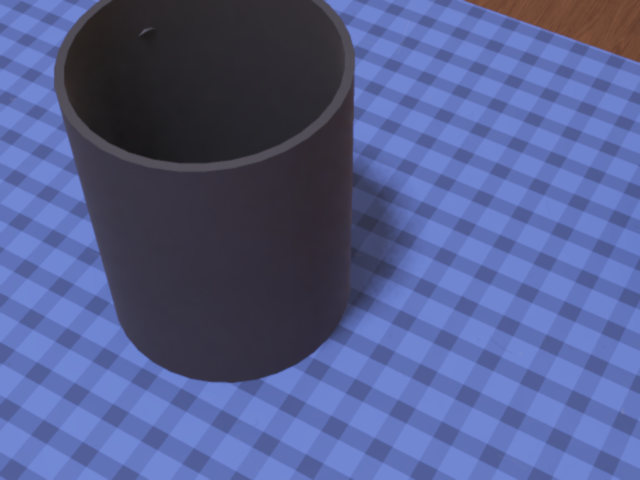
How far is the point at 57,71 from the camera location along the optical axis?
32.8 cm

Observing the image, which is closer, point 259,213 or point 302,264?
point 259,213

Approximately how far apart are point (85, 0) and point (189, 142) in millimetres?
148

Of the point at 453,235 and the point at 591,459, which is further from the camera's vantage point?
the point at 453,235

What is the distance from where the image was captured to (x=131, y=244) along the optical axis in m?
0.340

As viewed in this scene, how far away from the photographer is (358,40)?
0.505 meters

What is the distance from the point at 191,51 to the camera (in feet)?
1.256

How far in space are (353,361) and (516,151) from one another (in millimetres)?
126

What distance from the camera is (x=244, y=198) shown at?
0.315 metres

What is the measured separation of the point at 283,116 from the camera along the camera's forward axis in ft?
1.319

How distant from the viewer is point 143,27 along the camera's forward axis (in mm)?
366

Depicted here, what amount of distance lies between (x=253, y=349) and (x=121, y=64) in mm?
107

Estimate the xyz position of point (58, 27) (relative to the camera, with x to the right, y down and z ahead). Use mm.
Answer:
(-123, -100, 513)

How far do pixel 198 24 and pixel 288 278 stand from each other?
0.094 m

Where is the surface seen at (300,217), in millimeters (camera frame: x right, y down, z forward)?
(-6, -7, 334)

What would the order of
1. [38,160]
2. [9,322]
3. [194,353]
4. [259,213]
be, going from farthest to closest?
[38,160]
[9,322]
[194,353]
[259,213]

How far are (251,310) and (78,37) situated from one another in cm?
10.3

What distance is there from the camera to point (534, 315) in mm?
408

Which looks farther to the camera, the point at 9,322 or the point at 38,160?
the point at 38,160

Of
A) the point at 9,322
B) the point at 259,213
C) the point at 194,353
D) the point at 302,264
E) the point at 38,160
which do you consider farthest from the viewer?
the point at 38,160

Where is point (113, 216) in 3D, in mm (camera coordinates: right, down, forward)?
(-63, -7, 334)

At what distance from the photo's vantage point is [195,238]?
1.070ft

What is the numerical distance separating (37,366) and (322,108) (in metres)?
0.140
